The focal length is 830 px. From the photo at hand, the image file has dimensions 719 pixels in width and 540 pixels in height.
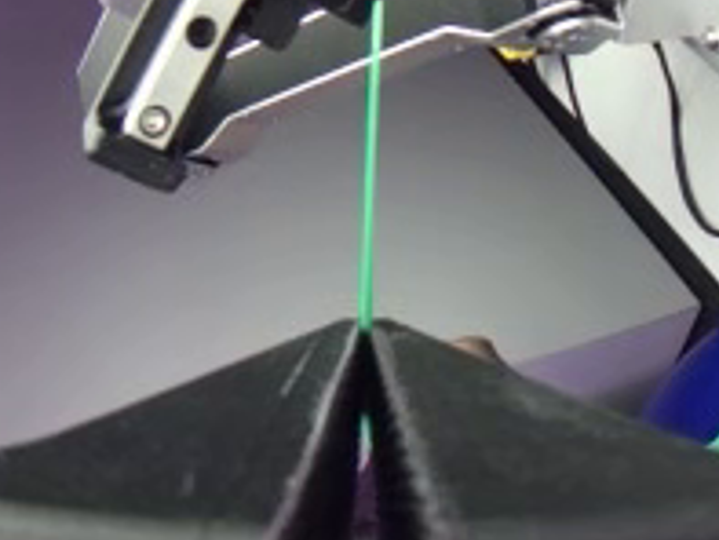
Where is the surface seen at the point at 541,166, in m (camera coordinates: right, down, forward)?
(0.445, -0.247, 1.981)

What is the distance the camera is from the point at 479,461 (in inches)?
2.32

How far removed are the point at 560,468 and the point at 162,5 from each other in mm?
133

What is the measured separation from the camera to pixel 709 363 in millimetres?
1238

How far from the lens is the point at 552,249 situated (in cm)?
180.7

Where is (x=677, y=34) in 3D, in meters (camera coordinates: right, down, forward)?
(0.177, -0.126, 0.424)

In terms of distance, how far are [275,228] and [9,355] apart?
0.648 metres

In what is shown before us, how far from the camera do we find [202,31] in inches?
6.20

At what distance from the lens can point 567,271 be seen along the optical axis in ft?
5.791

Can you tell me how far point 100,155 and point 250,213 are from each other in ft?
5.686

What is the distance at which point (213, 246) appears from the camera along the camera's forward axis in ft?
5.908

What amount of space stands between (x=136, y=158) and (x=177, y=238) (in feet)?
5.539

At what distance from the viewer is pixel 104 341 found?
1.610 meters

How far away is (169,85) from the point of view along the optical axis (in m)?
0.155

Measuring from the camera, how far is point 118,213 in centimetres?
184.9

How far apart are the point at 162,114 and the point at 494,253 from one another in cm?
166.3

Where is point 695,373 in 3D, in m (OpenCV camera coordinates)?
(0.530, 0.181, 1.247)

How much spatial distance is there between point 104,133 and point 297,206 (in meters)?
1.746
